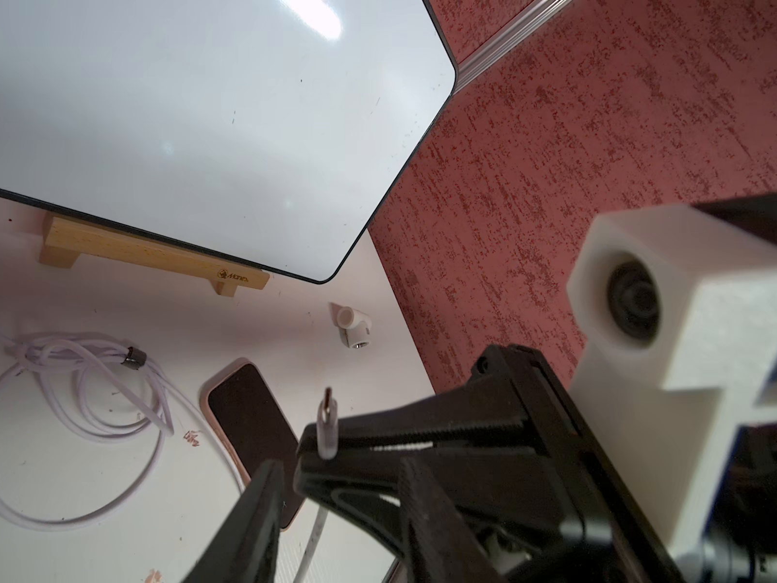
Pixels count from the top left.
Fingertips to the wooden stand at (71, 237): how far? I need it in m. Digits only.
=> 0.250
Fingertips to the phone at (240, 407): how far? I need it in m. Digits only.
=> 0.266
